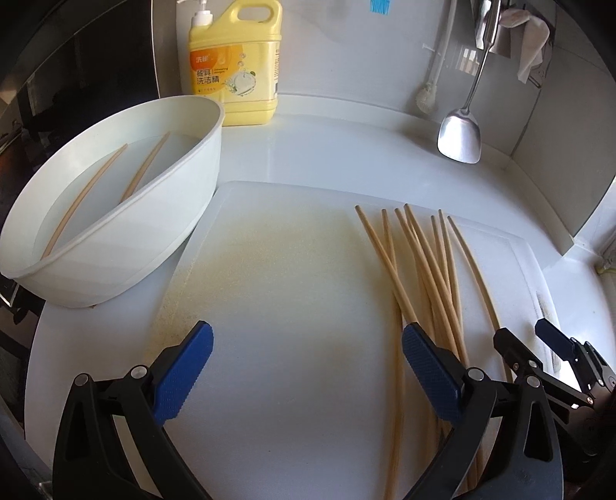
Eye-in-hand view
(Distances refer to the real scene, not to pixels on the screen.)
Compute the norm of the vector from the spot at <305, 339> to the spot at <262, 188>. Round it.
around 14 cm

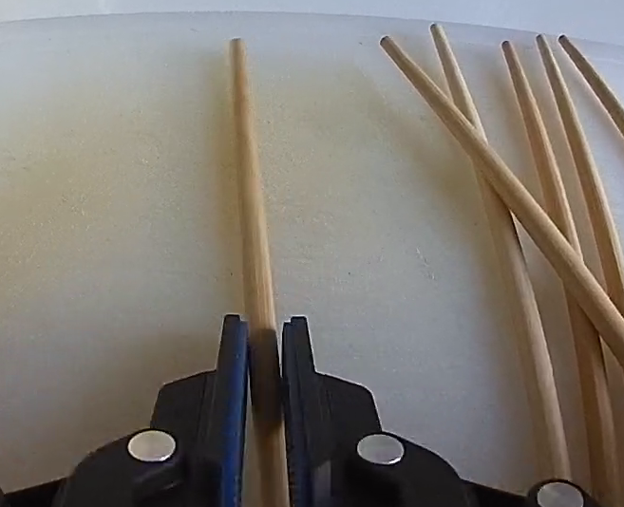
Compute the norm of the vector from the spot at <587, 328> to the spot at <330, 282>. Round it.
around 7 cm

